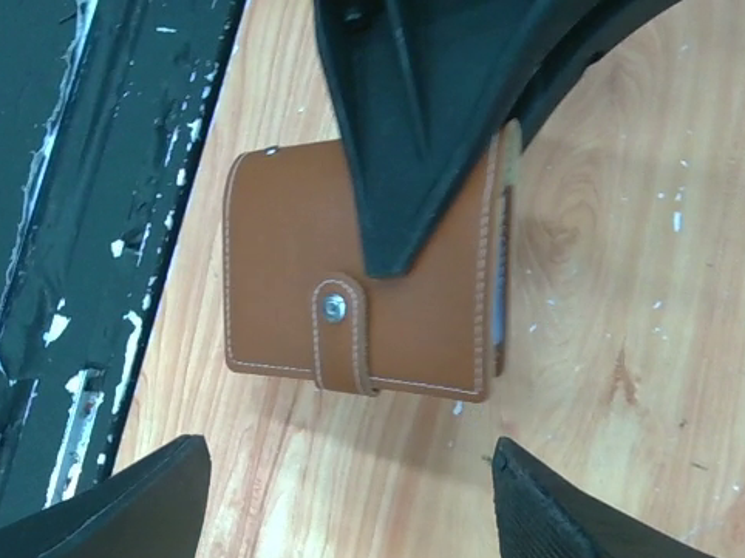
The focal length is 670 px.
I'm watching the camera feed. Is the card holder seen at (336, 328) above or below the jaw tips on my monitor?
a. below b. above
b

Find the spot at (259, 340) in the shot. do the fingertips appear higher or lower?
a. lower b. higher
a

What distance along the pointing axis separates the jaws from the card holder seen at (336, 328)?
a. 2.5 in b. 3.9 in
a

